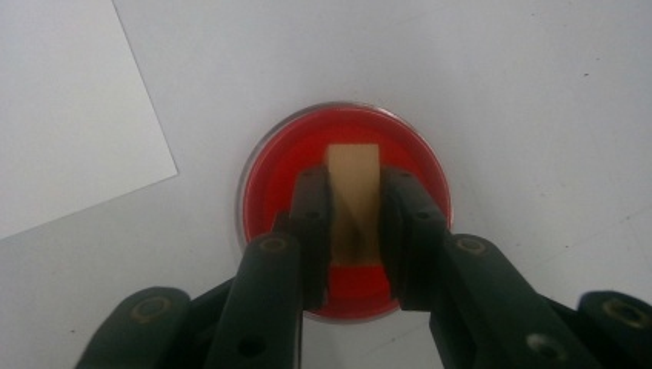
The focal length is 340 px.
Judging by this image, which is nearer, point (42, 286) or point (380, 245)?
point (380, 245)

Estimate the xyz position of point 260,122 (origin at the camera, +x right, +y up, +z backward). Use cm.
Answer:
(-2.5, 2.4, -13.1)

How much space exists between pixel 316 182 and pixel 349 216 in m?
0.01

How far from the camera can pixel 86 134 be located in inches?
4.80

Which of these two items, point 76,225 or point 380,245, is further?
point 76,225

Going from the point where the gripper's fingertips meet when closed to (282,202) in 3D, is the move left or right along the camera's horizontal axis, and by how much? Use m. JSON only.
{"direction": "left", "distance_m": 0.024}

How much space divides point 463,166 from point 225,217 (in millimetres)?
100

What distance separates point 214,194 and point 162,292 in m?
0.07

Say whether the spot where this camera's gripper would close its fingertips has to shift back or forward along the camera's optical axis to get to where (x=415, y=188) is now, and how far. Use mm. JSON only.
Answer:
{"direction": "back", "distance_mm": 26}

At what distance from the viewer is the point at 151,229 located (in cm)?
12.3

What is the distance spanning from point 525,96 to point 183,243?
157 mm

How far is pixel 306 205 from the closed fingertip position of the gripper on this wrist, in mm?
35

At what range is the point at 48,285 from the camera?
117 millimetres

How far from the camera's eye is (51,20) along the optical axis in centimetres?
12.3

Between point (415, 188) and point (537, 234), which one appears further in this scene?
point (537, 234)

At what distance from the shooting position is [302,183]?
0.09m

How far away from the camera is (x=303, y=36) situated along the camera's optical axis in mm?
136

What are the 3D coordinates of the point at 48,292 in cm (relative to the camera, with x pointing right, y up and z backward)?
(-9.8, -3.8, -11.7)

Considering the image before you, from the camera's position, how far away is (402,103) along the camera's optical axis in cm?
14.0

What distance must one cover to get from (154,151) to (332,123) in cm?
6.7

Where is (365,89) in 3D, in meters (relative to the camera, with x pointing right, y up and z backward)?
(0.016, 0.039, -0.138)

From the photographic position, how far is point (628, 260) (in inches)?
5.92

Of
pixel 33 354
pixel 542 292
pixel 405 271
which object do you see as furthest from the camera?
pixel 542 292

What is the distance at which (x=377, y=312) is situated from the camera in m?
0.12

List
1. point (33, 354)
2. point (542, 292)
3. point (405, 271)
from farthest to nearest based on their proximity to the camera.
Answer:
point (542, 292), point (33, 354), point (405, 271)

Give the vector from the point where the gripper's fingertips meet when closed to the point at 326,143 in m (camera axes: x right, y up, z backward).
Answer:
(-0.008, 0.021, -0.010)

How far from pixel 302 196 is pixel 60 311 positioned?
0.336ft
